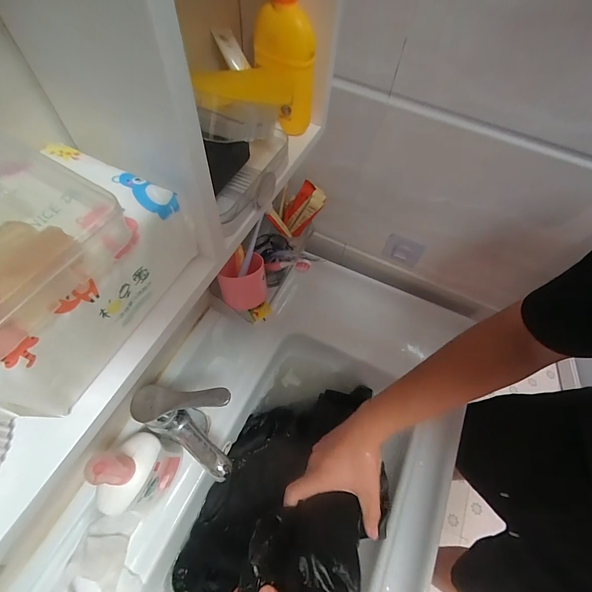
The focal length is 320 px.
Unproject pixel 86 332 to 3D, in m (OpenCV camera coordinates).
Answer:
(-0.125, 0.022, 0.194)

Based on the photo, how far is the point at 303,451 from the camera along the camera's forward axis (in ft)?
1.897

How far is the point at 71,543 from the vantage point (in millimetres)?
409

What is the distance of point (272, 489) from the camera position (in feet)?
1.814

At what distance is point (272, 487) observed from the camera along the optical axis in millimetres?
554

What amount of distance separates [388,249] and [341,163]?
0.192 m

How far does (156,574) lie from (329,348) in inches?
17.29

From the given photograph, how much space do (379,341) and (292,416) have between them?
227 mm

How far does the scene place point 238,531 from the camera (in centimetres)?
51.8

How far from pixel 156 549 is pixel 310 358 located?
1.262ft

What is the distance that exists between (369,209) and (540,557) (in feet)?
2.026

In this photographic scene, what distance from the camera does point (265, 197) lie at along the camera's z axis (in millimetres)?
311

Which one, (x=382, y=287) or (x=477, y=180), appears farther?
(x=382, y=287)

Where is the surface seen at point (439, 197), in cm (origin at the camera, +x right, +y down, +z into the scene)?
(21.8, -15.1, 49.3)

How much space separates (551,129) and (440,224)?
7.38 inches

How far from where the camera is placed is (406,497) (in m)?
0.509

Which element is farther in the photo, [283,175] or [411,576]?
[411,576]

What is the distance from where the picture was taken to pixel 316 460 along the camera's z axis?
1.401 feet

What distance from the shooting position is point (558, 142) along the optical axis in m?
0.364

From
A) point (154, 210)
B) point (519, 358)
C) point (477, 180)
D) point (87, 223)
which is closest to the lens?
point (87, 223)

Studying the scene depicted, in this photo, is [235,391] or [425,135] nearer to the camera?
[425,135]

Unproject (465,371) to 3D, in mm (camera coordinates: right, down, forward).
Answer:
(219, 97, 417)

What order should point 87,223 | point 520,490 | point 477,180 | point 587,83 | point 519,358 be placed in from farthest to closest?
1. point 520,490
2. point 477,180
3. point 519,358
4. point 587,83
5. point 87,223
